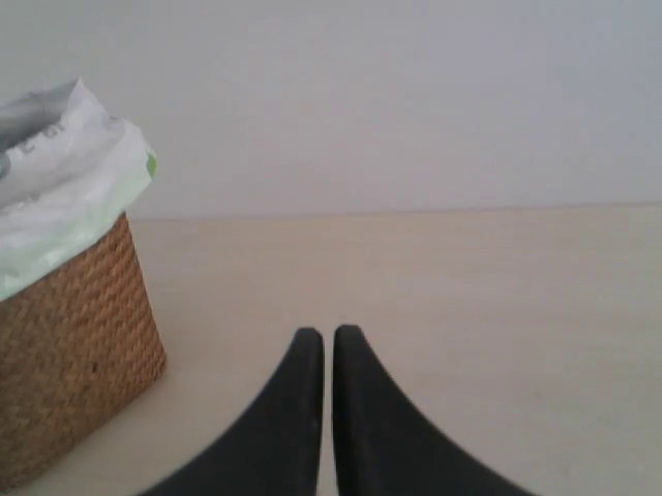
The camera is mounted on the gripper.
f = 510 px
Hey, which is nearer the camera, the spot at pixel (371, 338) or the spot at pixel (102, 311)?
spot at pixel (102, 311)
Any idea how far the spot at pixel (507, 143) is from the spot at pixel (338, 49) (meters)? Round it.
0.24
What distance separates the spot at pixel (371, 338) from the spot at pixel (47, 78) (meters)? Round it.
0.64
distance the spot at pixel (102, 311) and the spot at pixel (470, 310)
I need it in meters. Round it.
0.32
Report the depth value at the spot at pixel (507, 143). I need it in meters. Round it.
0.63
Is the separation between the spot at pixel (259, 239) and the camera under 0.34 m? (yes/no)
no
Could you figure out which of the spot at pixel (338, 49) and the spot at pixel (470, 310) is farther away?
spot at pixel (338, 49)
